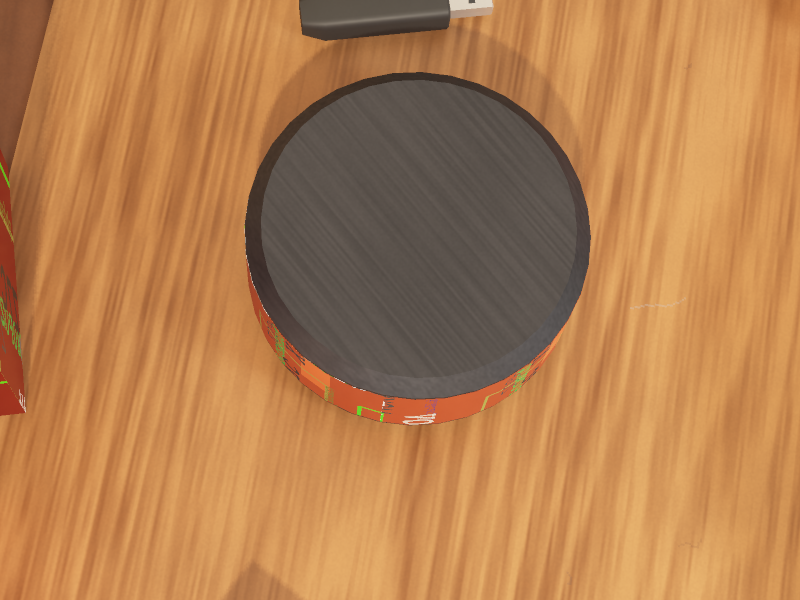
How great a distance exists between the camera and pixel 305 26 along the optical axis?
1.562ft

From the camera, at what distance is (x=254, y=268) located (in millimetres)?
429

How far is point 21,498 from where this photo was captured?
442mm

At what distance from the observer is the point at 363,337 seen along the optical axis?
42.3 centimetres

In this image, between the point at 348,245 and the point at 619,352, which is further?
the point at 619,352

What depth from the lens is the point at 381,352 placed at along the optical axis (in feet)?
1.38

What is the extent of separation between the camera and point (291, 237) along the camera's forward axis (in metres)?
0.43

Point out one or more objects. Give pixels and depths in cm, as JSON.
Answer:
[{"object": "can", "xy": [415, 247], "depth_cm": 43.0}]

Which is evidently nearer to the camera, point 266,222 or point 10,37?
point 266,222

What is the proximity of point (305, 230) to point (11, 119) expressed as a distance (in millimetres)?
97

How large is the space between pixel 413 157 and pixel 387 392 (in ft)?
0.19

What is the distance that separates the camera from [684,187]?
0.48 meters

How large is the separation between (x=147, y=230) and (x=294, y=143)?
2.09 inches

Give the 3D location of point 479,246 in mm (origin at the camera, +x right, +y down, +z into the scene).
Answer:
(19, -13, 431)

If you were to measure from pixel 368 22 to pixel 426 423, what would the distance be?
4.34 inches

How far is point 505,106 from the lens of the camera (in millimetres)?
443

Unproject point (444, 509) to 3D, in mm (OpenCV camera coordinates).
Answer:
(11, 53, 447)
